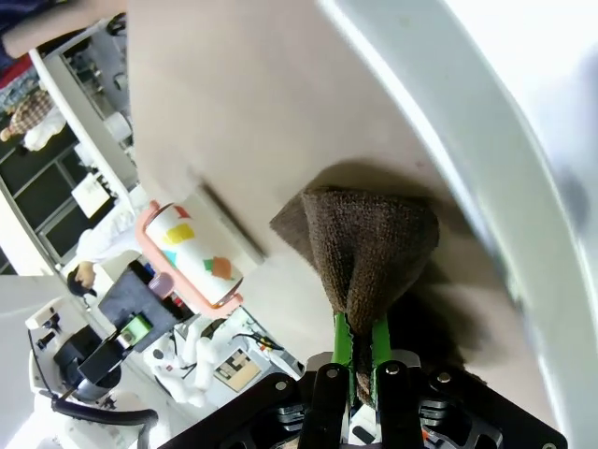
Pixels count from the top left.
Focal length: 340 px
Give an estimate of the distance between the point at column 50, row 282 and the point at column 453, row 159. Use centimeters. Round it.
578
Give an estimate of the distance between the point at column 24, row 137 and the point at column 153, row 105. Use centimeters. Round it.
539
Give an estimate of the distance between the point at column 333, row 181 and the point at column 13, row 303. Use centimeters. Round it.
419
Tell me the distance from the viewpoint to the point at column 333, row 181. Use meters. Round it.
0.17
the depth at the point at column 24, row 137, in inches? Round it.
149
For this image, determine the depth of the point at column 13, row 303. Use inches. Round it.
111
